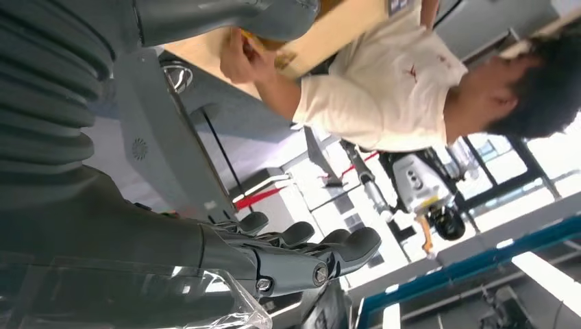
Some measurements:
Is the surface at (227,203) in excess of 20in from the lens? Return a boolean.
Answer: true
